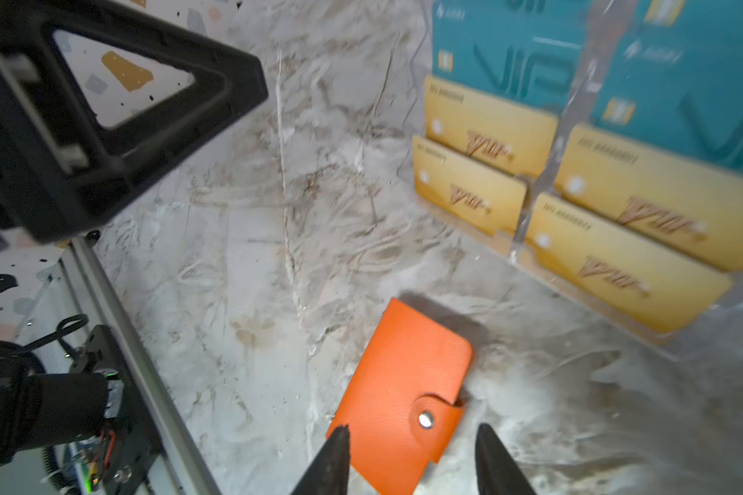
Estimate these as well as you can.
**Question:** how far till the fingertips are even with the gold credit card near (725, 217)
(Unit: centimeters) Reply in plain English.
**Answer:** To be level with the gold credit card near (725, 217), the gripper must still advance 5.3 cm.

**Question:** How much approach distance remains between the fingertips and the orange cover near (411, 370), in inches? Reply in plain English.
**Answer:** Along where the gripper points, the separation between its tips and the orange cover near (411, 370) is 3.4 in.

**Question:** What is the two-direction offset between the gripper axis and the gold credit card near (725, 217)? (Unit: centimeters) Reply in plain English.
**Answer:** The in-plane displacement from the gripper axis to the gold credit card near (725, 217) amounts to 12.4 cm to the right and 5.0 cm up.

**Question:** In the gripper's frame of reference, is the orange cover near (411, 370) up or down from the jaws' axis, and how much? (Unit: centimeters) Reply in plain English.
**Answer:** For the arm to point straight at the orange cover near (411, 370), its up/down shift in gripper coordinates is 5.5 cm down.

